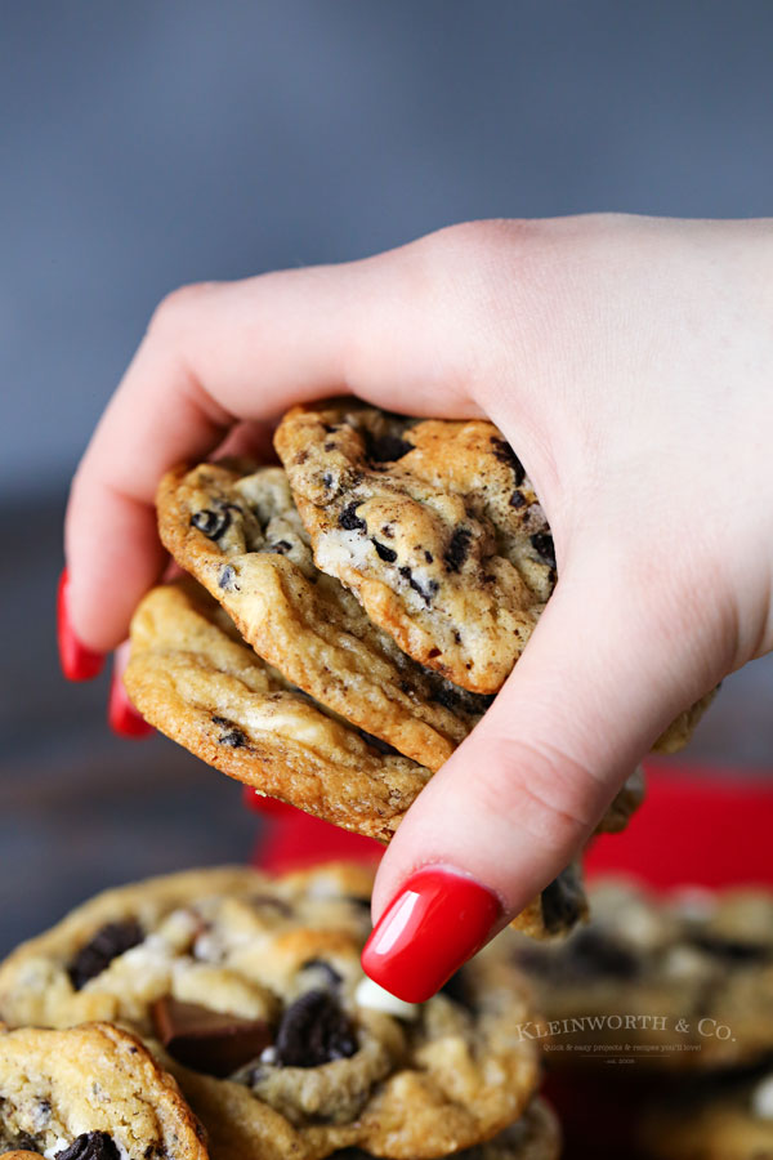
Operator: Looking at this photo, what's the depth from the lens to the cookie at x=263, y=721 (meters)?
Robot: The cookie at x=263, y=721 sits about 0.246 m away.
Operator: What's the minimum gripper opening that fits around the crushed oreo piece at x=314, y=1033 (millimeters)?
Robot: I'd put it at 13 mm.
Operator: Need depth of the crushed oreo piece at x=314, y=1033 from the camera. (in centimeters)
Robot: Somewhere near 28.9 cm.
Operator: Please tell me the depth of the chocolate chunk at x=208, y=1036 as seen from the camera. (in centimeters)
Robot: Around 27.8 cm.
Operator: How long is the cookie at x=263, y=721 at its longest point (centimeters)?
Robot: I'd say 7.0 cm.
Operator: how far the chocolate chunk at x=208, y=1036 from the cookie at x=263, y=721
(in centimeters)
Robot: About 6.1 cm, straight-line.
